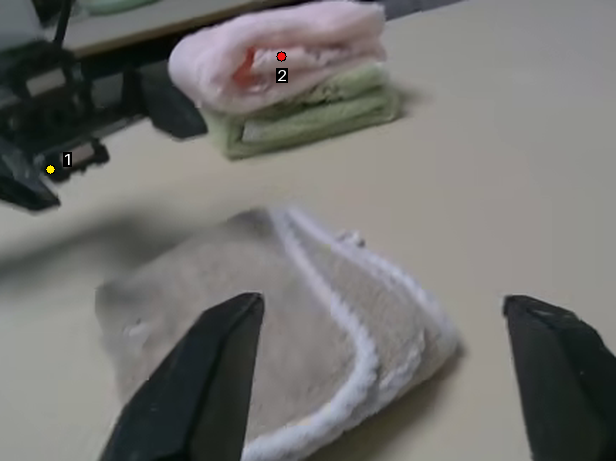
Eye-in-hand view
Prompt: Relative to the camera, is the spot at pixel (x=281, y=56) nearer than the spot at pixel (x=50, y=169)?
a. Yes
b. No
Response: b.

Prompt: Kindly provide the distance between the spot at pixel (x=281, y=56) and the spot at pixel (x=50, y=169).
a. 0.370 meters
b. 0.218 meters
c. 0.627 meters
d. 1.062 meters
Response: b.

